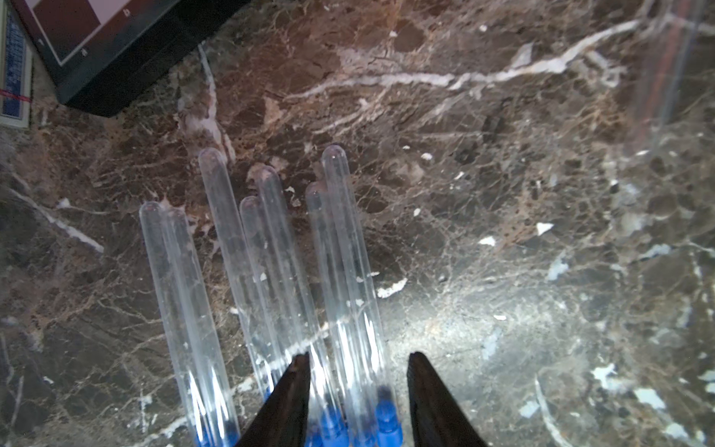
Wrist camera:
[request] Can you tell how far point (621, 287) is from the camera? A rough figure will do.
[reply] ~0.14 m.
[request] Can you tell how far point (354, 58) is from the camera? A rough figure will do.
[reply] ~0.14 m.
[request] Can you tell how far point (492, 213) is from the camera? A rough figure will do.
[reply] ~0.14 m.
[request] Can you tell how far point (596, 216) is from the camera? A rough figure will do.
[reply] ~0.13 m.
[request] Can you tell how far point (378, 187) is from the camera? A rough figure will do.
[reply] ~0.15 m.
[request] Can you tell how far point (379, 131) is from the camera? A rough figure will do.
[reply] ~0.14 m.
